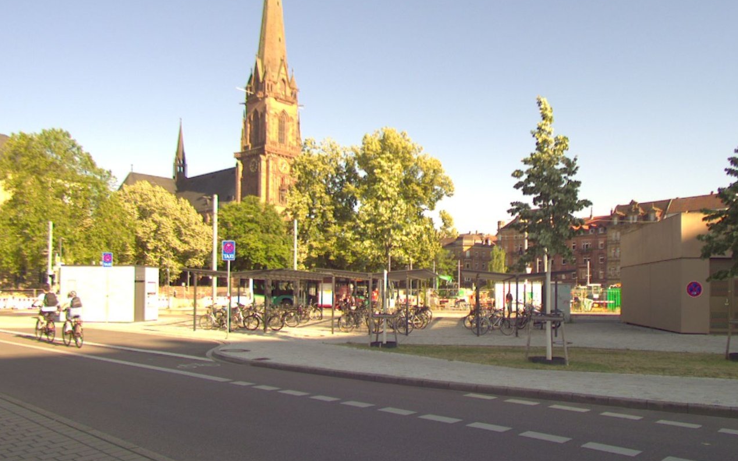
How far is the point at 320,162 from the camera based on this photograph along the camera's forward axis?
7350 centimetres

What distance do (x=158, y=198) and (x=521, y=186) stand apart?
7611 centimetres

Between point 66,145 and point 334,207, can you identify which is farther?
point 66,145

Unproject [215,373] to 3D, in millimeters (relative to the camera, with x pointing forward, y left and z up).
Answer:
(10973, 2866, -2623)

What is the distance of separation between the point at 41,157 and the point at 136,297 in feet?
163

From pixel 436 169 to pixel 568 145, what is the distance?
173ft

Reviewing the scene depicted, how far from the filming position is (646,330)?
24.4 meters

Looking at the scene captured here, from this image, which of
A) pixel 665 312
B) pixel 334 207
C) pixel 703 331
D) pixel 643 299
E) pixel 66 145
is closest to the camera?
pixel 703 331

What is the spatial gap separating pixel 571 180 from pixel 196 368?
896cm

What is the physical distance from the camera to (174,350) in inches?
621

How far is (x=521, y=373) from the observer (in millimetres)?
10494

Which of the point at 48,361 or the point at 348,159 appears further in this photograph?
the point at 348,159

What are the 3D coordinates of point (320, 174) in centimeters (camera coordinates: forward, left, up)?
(7200, 579, 654)

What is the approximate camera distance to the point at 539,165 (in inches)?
531

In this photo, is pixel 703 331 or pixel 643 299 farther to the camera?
pixel 643 299

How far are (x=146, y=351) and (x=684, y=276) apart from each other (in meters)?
18.8

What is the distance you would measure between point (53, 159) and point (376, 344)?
6673cm

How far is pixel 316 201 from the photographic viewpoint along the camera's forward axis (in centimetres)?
7023

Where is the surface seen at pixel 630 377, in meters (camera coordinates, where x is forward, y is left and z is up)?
(10.21, -4.80, -2.61)

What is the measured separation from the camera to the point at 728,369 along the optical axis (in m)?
12.5

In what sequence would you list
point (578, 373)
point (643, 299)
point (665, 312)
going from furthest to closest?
point (643, 299) > point (665, 312) > point (578, 373)

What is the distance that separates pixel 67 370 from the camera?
11.6m

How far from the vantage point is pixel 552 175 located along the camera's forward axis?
1297 centimetres
